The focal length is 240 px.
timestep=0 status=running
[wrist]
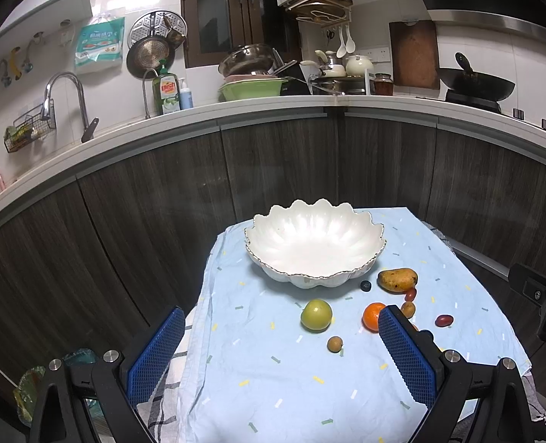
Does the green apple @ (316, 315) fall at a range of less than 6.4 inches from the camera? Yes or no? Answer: no
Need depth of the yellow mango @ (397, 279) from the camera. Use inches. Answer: 14.1 inches
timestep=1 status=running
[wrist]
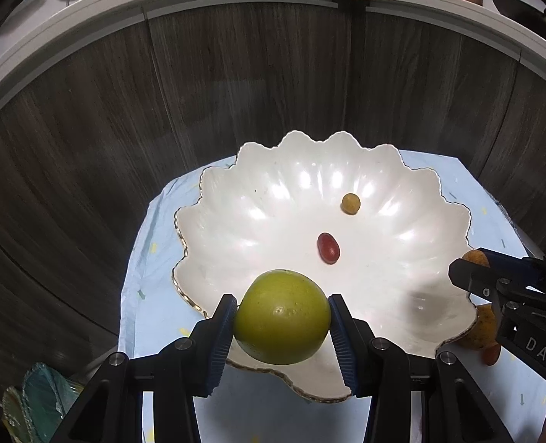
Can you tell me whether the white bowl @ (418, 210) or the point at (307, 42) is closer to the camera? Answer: the white bowl @ (418, 210)
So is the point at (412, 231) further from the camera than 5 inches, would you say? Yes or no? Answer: yes
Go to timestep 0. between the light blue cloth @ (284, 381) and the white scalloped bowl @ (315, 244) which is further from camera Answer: the white scalloped bowl
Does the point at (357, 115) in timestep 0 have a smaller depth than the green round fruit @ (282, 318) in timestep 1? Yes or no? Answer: no
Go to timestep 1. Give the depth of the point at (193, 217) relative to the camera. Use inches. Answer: 8.0 inches
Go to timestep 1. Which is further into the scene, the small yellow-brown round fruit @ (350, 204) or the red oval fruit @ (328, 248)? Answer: the small yellow-brown round fruit
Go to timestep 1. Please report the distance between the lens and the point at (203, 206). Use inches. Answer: 8.6 inches
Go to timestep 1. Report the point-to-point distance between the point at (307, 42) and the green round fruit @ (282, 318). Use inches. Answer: 19.8 inches
